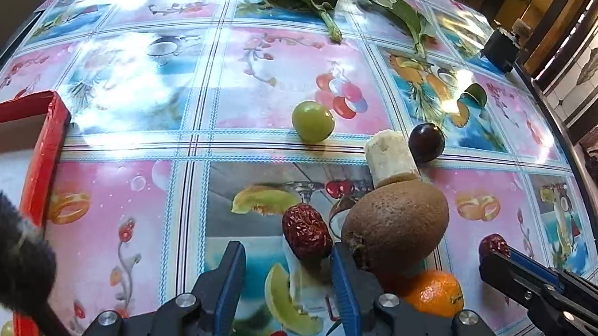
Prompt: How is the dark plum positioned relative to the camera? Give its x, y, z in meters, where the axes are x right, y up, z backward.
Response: (0.090, 0.023, -0.163)

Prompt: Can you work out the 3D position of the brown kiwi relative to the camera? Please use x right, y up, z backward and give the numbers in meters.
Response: (0.045, -0.019, -0.104)

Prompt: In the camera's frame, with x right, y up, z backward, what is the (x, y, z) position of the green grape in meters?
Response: (0.014, 0.032, -0.154)

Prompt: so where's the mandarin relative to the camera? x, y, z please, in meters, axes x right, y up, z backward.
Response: (0.066, -0.052, -0.104)

